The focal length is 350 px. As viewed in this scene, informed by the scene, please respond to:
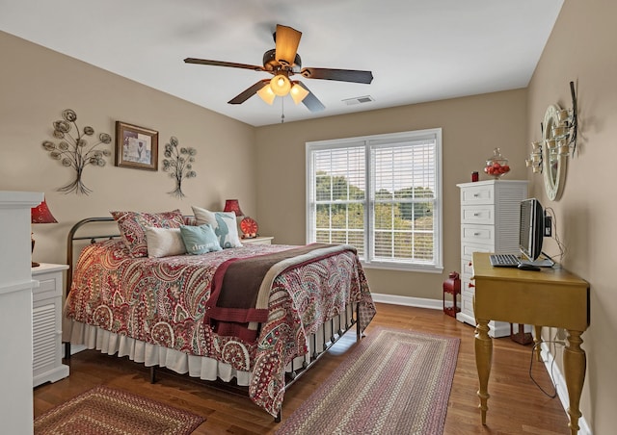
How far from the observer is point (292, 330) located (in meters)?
2.09

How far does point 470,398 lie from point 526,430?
36 centimetres

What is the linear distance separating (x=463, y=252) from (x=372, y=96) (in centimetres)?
213

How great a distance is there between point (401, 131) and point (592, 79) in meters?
2.85

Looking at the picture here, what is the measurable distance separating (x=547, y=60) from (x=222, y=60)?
280 centimetres

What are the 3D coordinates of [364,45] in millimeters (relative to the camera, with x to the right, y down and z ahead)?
(477, -1455, 2938)

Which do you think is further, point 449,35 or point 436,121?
point 436,121

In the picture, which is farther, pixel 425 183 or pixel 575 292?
pixel 425 183

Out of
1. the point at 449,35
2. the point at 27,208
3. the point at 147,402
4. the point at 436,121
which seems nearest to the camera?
the point at 27,208

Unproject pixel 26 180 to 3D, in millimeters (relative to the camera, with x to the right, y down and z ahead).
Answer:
(-2267, -298, 2793)

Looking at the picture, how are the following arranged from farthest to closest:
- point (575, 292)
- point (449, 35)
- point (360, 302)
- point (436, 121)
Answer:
point (436, 121)
point (360, 302)
point (449, 35)
point (575, 292)

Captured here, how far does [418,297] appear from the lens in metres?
4.52

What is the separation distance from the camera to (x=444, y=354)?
296 cm

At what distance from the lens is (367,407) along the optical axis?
7.18 ft

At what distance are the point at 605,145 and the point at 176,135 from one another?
3996mm

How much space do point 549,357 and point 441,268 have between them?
69.3 inches

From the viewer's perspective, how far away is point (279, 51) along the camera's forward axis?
2426 millimetres

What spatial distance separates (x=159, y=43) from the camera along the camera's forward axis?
2.87m

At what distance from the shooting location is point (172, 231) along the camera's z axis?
305cm

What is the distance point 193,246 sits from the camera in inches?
120

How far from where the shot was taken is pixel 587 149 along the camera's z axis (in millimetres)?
1831

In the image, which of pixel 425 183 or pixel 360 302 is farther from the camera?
pixel 425 183

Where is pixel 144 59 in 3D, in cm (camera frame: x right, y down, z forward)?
(-150, -144, 316)
